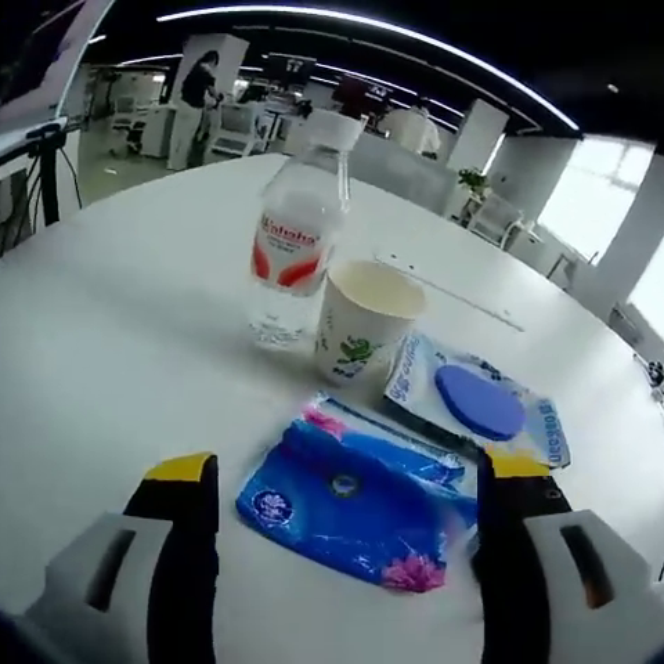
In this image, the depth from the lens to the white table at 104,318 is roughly 7 in.
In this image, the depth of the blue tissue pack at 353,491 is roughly 6 in.
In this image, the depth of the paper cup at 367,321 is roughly 7 in.
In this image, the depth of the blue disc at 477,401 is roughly 10 in.
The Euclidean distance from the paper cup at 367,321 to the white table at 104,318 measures 9 in.
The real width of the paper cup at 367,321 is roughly 2 in.
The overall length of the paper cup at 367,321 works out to 4 in.
